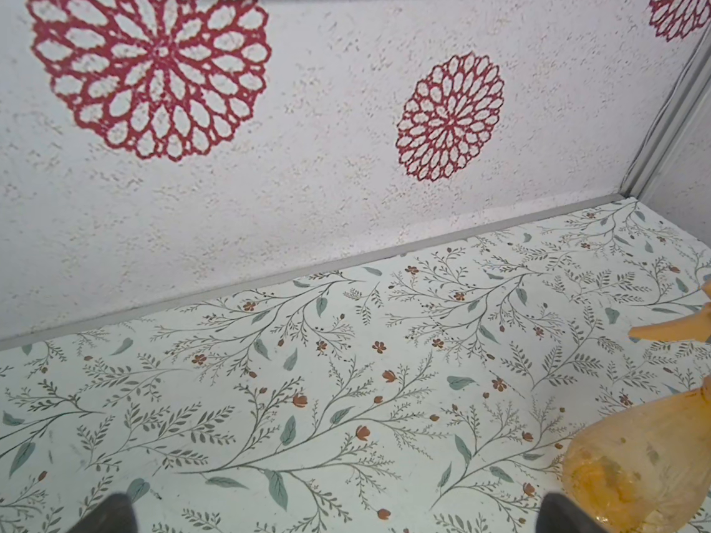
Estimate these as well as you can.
Next, the distance between point x=405, y=499 and point x=289, y=293.
A: 0.13 meters B: 0.27 meters C: 0.19 meters D: 0.09 meters
B
Say how far point x=347, y=108 is from point x=211, y=433.
A: 1.45 meters B: 0.73 meters C: 0.37 meters
C
Compare point x=156, y=381 with point x=405, y=499: which one is closer to the camera?
A: point x=156, y=381 B: point x=405, y=499
B
What depth would a depth sensor at the camera report for point x=347, y=108?
A: 0.28 meters B: 0.16 meters C: 0.87 meters D: 0.50 meters
D
How far back from the lens is point x=211, y=433?
A: 0.05 meters B: 0.10 meters C: 0.41 meters D: 0.20 meters
C
So how far away from us is point x=511, y=241 in this picture?
A: 3.29 meters B: 0.66 meters C: 1.93 meters D: 1.13 meters
B
